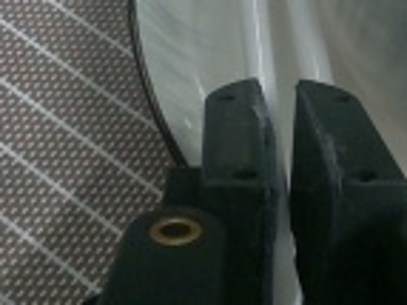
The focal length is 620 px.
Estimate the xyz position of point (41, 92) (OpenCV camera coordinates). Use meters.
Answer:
(-0.040, -0.015, 0.152)

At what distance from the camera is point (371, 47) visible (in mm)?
98

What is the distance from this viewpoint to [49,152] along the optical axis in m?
0.146

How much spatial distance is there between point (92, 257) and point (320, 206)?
0.230ft

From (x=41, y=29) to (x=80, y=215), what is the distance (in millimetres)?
51

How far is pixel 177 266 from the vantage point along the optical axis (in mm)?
68

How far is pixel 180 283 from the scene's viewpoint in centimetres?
6.5

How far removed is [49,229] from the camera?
139 mm

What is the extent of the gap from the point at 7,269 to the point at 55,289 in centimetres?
1.1

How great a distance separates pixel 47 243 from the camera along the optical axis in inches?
5.44

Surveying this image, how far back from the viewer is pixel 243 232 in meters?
0.081

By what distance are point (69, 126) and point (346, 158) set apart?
0.279 feet

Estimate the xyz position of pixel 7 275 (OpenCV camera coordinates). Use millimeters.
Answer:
(-42, 26, 135)

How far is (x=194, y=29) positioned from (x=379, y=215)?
66 millimetres

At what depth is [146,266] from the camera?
0.068 meters

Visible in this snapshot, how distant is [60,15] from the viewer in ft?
0.527

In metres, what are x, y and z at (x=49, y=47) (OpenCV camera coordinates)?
(-0.039, -0.027, 0.157)
